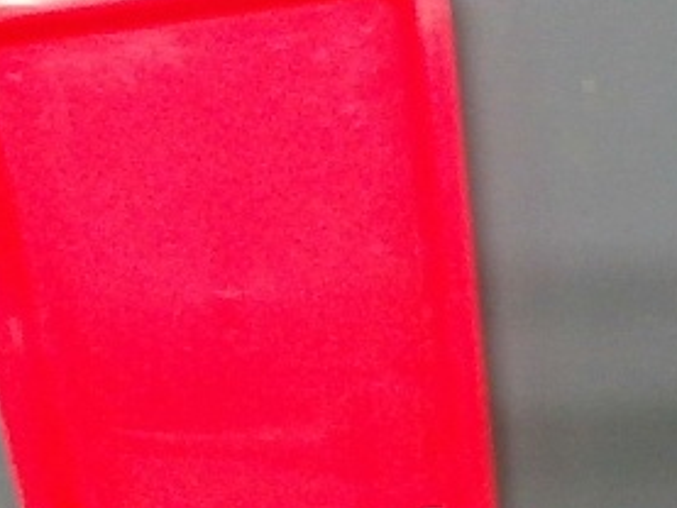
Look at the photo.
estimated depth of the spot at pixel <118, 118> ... 0.501 meters
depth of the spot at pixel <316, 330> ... 0.517 meters
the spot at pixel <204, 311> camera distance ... 0.521 meters
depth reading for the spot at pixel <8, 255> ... 0.514 meters
